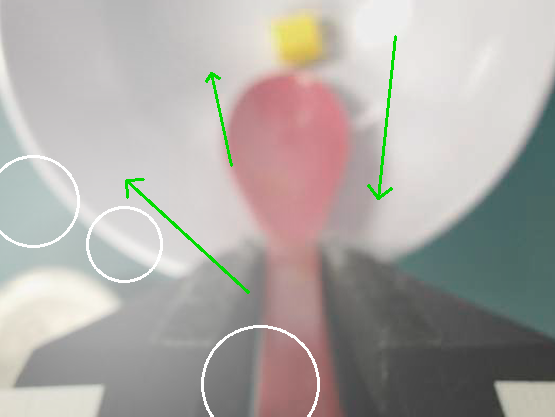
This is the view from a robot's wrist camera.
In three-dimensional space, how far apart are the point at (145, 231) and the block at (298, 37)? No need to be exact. roughly 0.08 meters
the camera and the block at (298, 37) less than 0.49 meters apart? yes
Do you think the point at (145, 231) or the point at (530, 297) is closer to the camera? the point at (145, 231)
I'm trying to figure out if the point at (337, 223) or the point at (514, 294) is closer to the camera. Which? the point at (337, 223)
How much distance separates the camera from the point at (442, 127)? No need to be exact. roughly 0.21 meters
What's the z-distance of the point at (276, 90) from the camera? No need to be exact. roughly 0.20 meters
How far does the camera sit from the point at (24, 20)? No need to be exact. roughly 0.19 meters
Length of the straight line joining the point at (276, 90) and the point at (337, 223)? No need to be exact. roughly 0.04 meters
